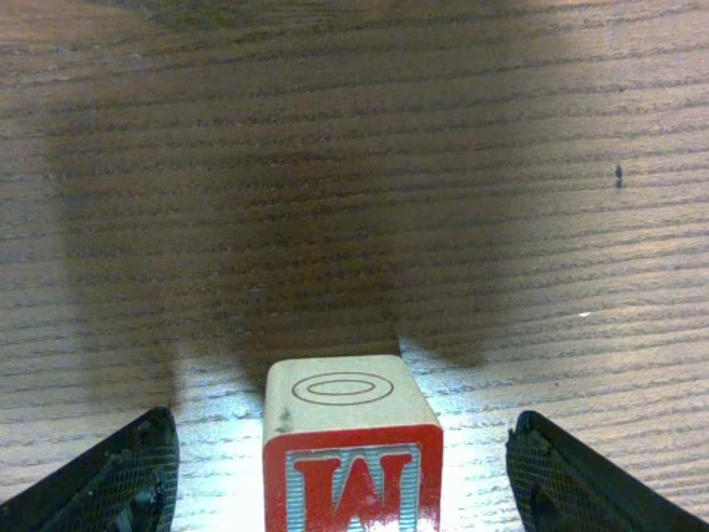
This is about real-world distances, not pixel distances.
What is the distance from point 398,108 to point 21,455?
0.360 ft

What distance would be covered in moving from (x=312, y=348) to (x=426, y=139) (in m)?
0.05

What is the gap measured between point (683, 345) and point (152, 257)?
12.6 centimetres

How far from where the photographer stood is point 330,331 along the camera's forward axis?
10.6cm

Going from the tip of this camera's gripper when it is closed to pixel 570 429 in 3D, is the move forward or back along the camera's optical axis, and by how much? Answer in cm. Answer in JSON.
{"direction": "forward", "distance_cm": 2.4}

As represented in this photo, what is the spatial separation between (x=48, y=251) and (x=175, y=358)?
1.30 inches

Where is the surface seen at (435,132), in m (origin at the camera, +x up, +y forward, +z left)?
(0.028, 0.099, -0.017)

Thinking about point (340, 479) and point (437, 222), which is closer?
point (340, 479)

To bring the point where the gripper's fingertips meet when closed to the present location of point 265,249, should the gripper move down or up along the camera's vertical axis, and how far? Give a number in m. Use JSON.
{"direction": "up", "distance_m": 0.037}

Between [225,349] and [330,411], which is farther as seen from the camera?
[225,349]

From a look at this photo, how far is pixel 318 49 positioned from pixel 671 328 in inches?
4.11

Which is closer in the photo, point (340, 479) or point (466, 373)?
point (340, 479)

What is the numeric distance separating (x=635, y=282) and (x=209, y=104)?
10.3cm

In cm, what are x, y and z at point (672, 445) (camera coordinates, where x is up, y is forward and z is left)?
(-4.7, 12.5, -8.2)

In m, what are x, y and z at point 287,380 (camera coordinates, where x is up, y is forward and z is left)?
(-0.022, 0.093, 0.013)

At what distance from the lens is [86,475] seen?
65mm

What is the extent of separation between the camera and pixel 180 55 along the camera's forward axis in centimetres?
9.0

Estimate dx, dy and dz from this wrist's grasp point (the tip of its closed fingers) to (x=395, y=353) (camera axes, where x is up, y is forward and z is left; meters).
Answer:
(0.014, 0.013, -0.012)

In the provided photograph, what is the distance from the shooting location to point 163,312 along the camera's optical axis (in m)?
0.10

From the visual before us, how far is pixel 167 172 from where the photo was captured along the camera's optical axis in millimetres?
94

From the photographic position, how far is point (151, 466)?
0.08 metres

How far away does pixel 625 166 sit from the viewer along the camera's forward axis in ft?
0.35

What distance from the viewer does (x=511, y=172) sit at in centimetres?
10.3

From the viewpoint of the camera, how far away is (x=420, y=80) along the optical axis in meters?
0.10

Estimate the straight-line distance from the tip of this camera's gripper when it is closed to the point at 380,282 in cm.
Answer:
3.3
